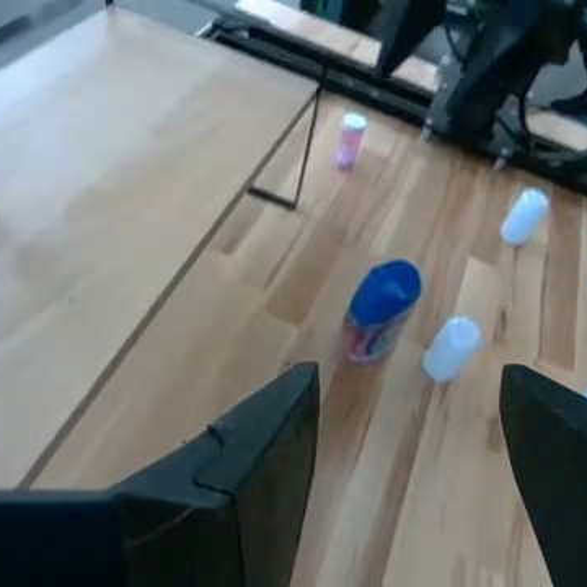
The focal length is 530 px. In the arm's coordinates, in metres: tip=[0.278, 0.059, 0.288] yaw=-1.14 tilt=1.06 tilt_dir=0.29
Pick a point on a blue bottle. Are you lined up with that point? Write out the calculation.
Blue bottle: at (382, 310)
Where the gripper would land if it went straight down: below the picture
Gap right in the picture ≈ 0.051 m
Gap up in the picture ≈ 0.202 m
Picture right, in the arm's axes = (cos(yaw), sin(yaw)) = (cos(-1.14), sin(-1.14)) = (0.418, -0.909)
Picture up, in the arm's axes = (-sin(yaw), cos(yaw)) = (0.909, 0.418)
Move = gap right · picture right + gap up · picture up = 0.051 · (0.418, -0.909) + 0.202 · (0.909, 0.418) = (0.205, 0.038) m
New position = tip + move = (0.278, 0.059) + (0.205, 0.038) = (0.483, 0.097) m
Distance to move = √(0.205² + 0.038²) = 0.208 m
Lined up (within 0.02 m)? 0.208 ≥ 0.02, so no
